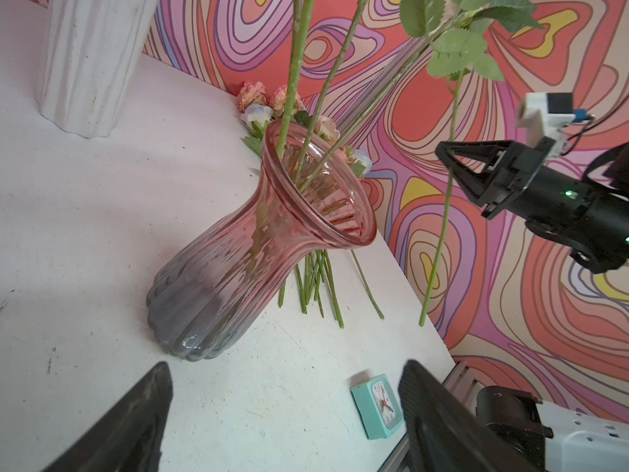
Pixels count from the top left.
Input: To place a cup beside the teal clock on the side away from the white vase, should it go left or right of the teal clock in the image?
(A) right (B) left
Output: (A) right
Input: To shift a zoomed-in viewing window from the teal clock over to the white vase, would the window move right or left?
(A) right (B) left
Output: (B) left
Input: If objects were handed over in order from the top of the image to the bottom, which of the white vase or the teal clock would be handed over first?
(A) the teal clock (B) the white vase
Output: (B) the white vase
